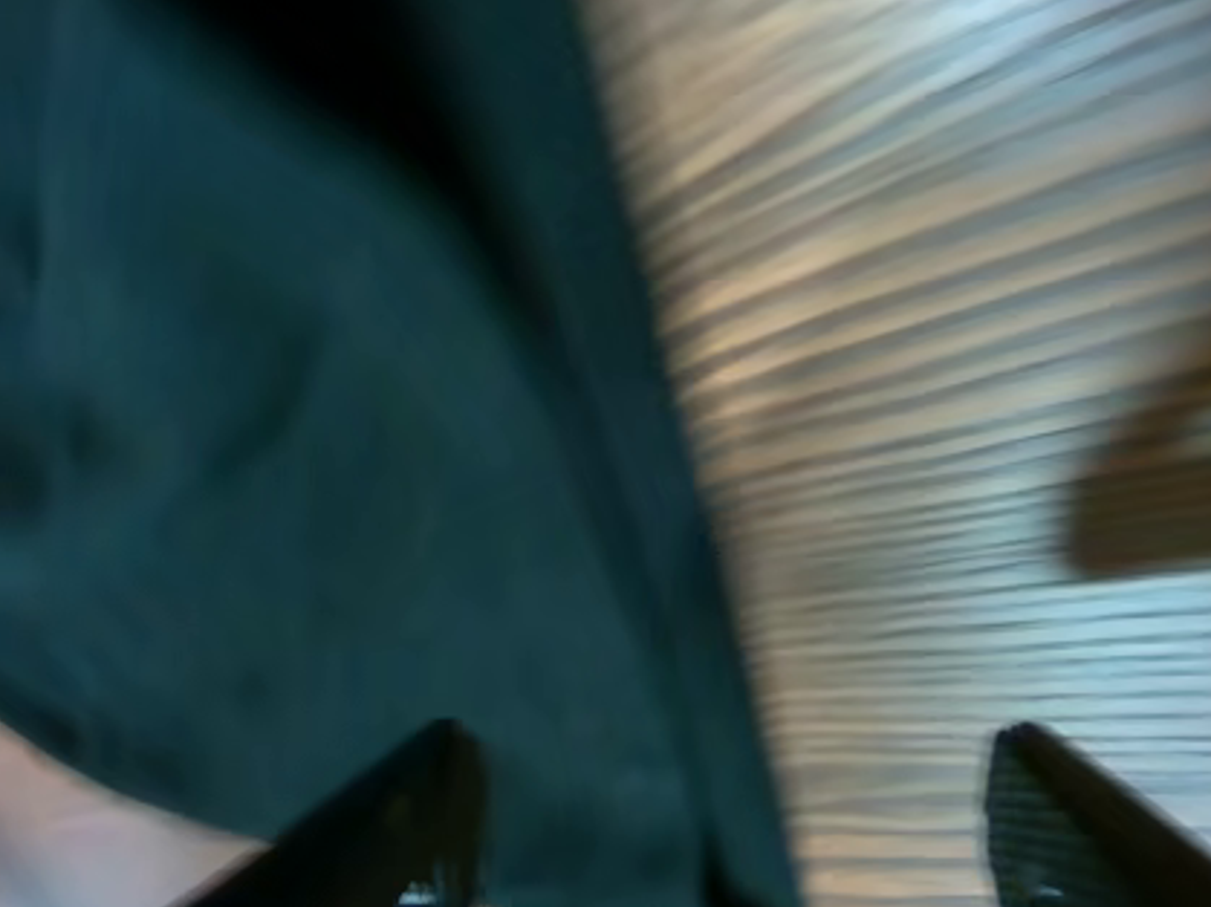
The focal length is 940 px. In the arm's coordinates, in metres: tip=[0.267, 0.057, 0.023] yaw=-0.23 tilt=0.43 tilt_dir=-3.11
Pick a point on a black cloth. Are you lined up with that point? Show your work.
Black cloth: at (261, 512)
Spot straight below the gripper: (838, 571)
Error right in the picture ≈ -0.110 m
Error up in the picture ≈ -0.024 m, after correcting for the viewing angle (in raw pixels, the point is above the landing spot)
Picture right, in the arm's axes = (cos(yaw), sin(yaw)) = (cos(-0.23), sin(-0.23)) = (0.974, -0.228)
Picture up, in the arm's axes = (-sin(yaw), cos(yaw)) = (0.228, 0.974)
Move = error right × picture right + error up × picture up = -0.110 × (0.974, -0.228) + (-0.024) × (0.228, 0.974) = (-0.113, 0.002) m
Goal = tip + move = (0.267, 0.057) + (-0.113, 0.002) = (0.154, 0.059) m
Distance to move = √((-0.113)² + 0.002²) = 0.113 m
Lined up (within 0.02 m)? 0.113 ≥ 0.02, so no
